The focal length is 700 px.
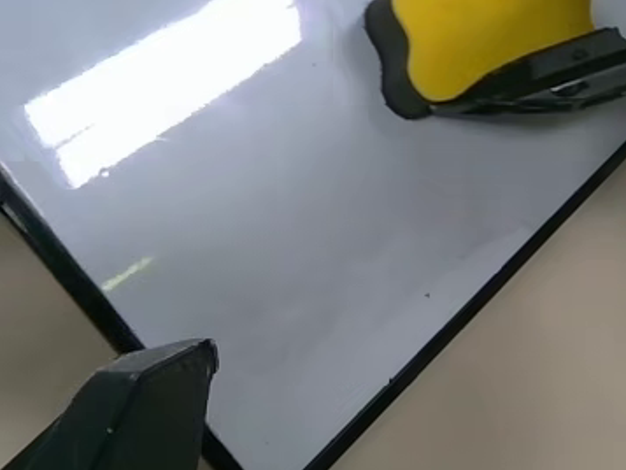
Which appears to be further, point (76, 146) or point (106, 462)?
point (76, 146)

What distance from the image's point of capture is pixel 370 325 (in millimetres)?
143

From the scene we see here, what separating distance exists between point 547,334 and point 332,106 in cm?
8.2

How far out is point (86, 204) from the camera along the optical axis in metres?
0.121

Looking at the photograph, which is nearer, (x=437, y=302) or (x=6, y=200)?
(x=6, y=200)

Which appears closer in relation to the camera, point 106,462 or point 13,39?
point 106,462

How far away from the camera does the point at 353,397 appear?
5.37 inches

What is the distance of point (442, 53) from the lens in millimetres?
163

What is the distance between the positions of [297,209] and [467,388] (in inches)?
2.49

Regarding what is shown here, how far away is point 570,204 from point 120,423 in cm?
14.7

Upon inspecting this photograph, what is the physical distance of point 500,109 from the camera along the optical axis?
0.560 feet

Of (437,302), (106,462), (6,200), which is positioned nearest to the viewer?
(106,462)

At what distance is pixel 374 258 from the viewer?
0.147 meters

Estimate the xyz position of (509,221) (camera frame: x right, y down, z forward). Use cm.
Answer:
(4.9, -0.3, 16.9)

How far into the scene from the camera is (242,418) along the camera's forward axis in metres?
0.125

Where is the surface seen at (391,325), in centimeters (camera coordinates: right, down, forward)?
(1.7, 1.9, 14.5)

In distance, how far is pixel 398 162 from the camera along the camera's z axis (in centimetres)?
15.5

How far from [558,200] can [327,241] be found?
0.075 metres

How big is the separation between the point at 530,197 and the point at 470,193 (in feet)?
0.070

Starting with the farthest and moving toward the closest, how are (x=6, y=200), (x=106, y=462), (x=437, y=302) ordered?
(x=437, y=302), (x=6, y=200), (x=106, y=462)

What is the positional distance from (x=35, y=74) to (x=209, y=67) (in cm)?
3.1

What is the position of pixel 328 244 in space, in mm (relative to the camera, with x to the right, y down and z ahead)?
(3, 2, 142)

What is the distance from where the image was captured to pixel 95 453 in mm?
65
